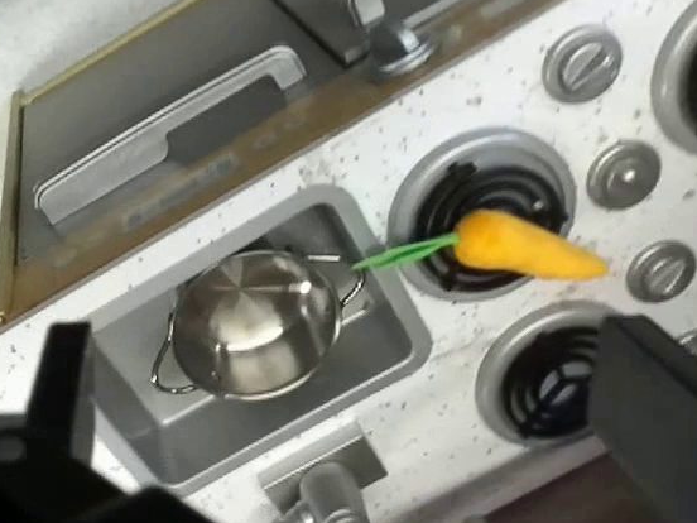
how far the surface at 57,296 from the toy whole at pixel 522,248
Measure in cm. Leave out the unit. 32.3
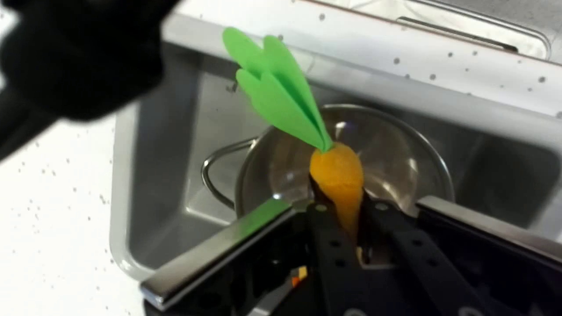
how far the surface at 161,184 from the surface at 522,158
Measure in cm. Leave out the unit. 23.8
